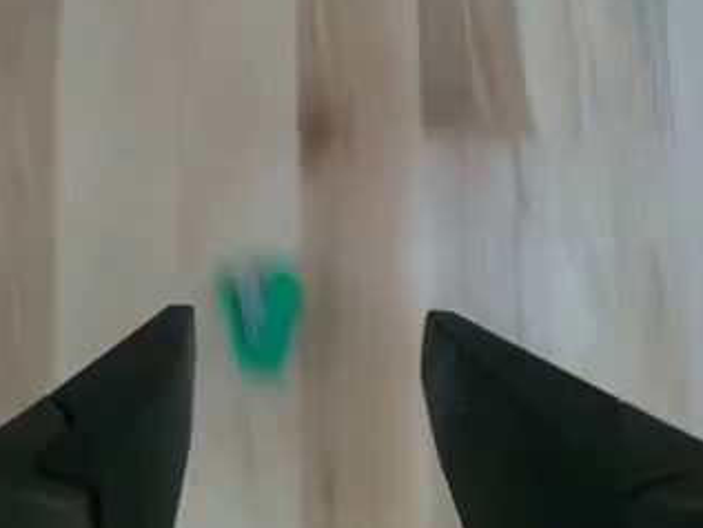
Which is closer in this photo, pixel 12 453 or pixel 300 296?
pixel 12 453

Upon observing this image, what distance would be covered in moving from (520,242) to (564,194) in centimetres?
2.3

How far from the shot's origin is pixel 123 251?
0.247 metres

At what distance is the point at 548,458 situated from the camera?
0.248 feet

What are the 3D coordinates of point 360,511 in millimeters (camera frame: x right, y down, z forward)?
(2, 84, 254)

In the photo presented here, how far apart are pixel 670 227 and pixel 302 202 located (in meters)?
0.127

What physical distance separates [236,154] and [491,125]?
0.090 meters

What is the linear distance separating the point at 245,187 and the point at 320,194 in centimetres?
2.7

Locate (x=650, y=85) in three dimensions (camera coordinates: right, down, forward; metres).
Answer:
(0.104, -0.063, 0.266)

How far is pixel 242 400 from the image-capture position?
251 millimetres

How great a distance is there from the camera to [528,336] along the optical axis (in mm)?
261

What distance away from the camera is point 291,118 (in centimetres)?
25.4

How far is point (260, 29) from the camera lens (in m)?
0.253

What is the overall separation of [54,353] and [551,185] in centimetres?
18.4

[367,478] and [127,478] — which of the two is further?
[367,478]

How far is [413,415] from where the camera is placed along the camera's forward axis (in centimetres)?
25.6

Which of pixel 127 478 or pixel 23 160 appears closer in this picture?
pixel 127 478

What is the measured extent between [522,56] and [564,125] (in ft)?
0.093

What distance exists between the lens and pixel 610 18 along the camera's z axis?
266mm

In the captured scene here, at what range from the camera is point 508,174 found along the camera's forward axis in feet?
0.856

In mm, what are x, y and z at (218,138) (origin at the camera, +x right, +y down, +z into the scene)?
(-47, -45, 251)
